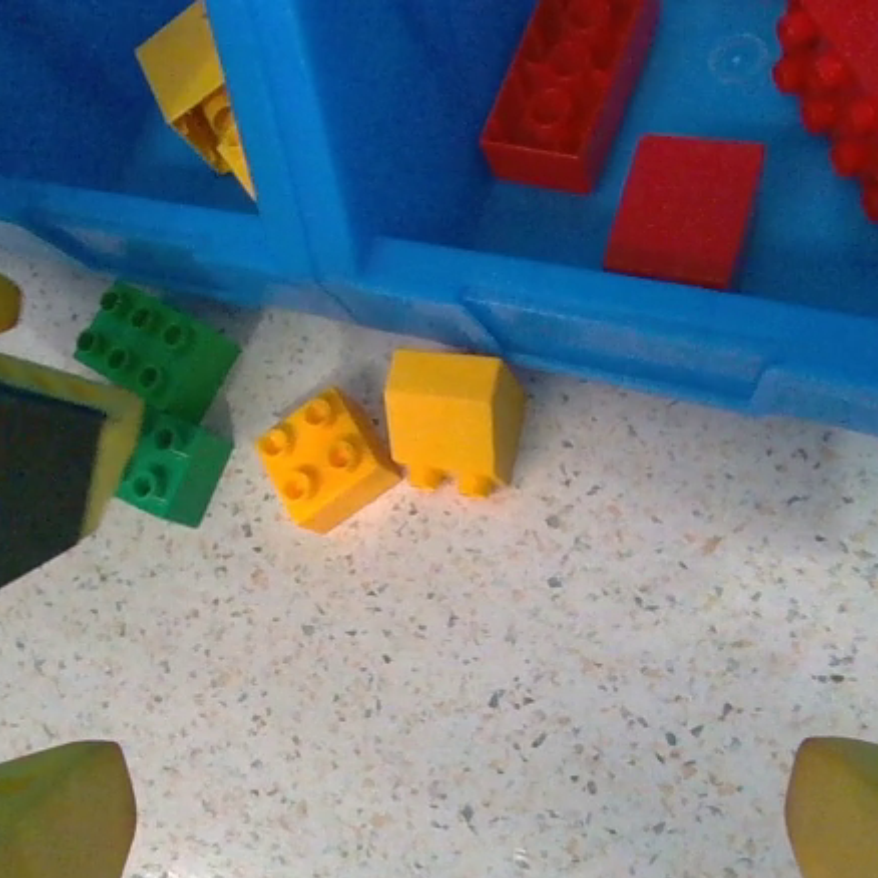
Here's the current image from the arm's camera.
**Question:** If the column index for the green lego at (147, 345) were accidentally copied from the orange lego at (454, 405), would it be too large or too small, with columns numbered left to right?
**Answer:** too large

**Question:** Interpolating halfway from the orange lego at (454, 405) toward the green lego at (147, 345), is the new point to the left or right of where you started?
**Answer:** left

